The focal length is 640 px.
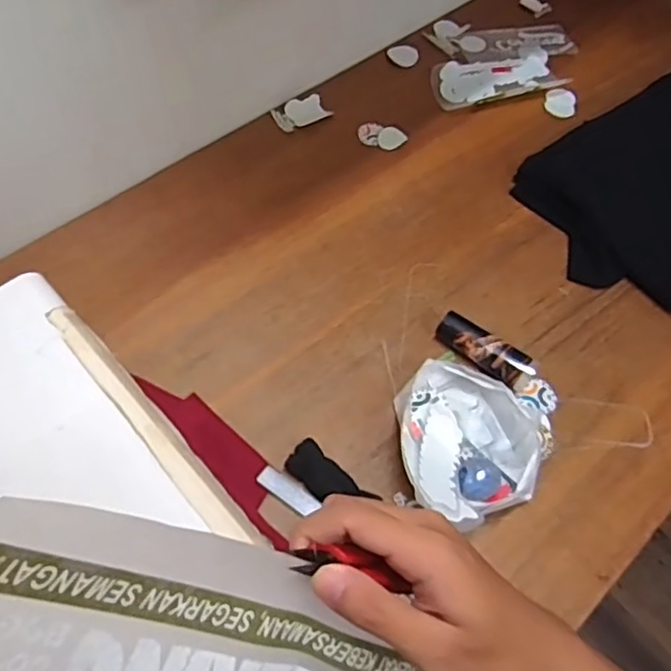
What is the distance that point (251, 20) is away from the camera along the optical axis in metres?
1.07

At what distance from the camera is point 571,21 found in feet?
4.56

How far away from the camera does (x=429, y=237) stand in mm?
1051

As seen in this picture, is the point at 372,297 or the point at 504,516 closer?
the point at 504,516

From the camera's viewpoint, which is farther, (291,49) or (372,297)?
(291,49)

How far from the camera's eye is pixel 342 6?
1187 millimetres

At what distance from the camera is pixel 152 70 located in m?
0.98

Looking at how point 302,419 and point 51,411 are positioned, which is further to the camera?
point 302,419

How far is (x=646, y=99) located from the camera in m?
1.25

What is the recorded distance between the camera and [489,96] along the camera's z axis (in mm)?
1236

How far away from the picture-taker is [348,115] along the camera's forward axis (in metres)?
1.17

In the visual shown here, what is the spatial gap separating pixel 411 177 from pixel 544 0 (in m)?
0.66

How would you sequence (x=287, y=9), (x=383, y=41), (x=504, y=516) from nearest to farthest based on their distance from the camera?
(x=504, y=516)
(x=287, y=9)
(x=383, y=41)

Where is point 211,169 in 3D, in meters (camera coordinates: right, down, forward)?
(-0.217, -0.291, 1.090)

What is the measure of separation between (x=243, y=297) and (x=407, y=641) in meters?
0.72

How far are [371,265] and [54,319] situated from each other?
48.7 centimetres

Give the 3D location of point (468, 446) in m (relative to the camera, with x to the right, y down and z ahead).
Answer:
(0.171, 0.143, 0.842)

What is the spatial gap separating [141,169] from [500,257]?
2.001ft

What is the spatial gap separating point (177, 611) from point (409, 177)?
37.92 inches

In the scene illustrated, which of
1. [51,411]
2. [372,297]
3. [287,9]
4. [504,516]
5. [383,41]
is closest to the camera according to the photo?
[51,411]

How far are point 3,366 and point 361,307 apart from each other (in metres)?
0.50

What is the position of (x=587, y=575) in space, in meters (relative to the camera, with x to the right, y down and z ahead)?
(0.303, 0.289, 0.798)

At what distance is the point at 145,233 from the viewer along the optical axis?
3.335ft
